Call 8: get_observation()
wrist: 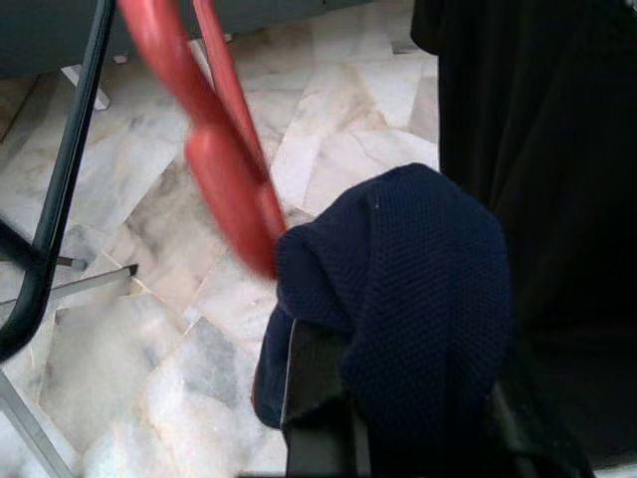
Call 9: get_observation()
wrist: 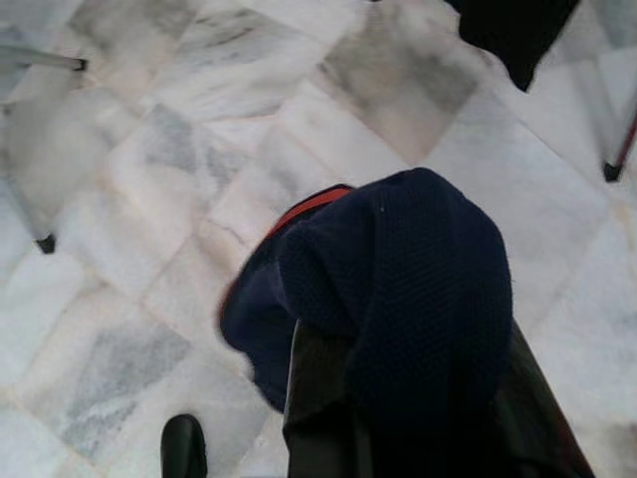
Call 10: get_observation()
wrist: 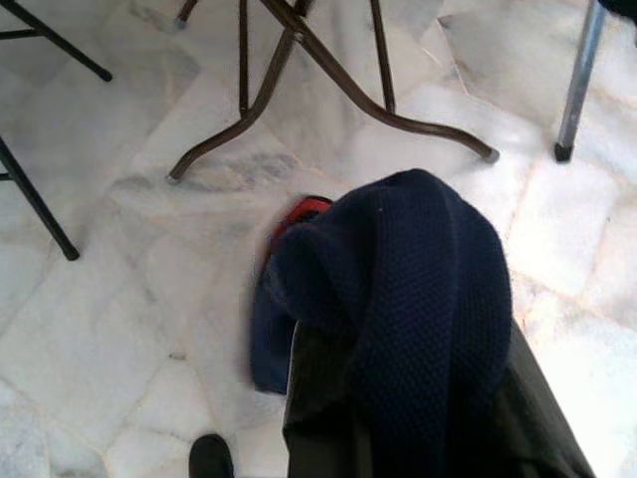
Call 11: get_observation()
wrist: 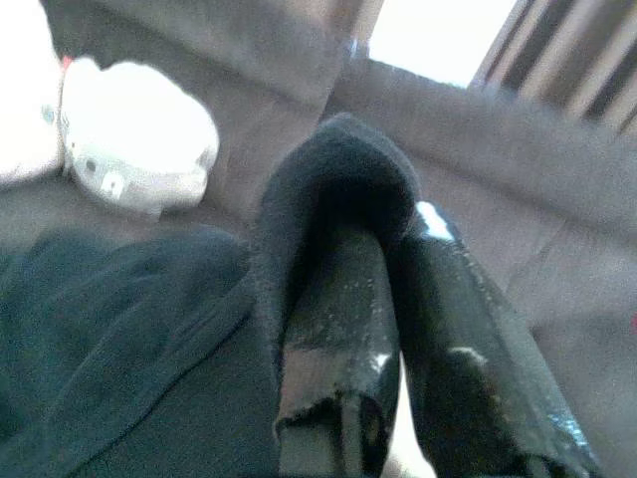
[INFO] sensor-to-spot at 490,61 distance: 114.4 centimetres
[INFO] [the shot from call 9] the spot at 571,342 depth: 64.8 centimetres
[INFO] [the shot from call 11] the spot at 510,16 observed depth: 108.8 centimetres
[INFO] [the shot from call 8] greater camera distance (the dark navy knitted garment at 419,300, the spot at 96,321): The spot at 96,321
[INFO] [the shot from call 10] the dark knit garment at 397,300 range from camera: 5.5 centimetres
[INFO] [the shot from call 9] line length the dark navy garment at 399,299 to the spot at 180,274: 73.8 centimetres
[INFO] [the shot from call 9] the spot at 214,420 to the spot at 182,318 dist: 17.9 centimetres
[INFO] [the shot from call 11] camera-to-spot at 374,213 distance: 7.6 centimetres
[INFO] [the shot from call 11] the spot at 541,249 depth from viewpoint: 88.5 centimetres
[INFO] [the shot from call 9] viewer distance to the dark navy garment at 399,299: 5.6 centimetres
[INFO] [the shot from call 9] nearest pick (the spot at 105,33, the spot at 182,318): The spot at 182,318
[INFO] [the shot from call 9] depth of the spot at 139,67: 91.2 centimetres
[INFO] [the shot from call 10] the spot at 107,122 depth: 87.2 centimetres
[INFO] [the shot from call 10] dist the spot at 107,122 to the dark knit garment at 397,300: 97.9 centimetres
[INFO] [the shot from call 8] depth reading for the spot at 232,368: 78.4 centimetres
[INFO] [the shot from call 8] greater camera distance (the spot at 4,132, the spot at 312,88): The spot at 4,132
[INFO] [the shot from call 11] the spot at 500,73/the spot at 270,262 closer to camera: The spot at 270,262
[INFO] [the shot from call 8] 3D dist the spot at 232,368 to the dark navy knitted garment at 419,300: 79.1 centimetres
